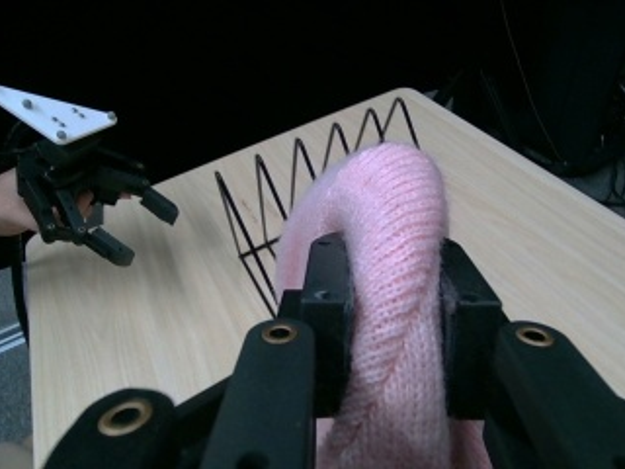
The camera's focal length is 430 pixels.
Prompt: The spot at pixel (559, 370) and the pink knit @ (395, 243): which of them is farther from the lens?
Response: The pink knit @ (395, 243) is more distant.

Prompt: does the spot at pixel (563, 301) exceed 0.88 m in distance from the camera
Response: No.

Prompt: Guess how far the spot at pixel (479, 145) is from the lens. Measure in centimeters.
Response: About 56.5 cm from the camera.

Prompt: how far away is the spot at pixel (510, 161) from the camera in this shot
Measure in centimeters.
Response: 53.5 cm from the camera.

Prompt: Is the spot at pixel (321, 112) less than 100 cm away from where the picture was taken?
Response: No.

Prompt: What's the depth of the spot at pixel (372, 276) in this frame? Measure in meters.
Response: It's about 0.085 m away.

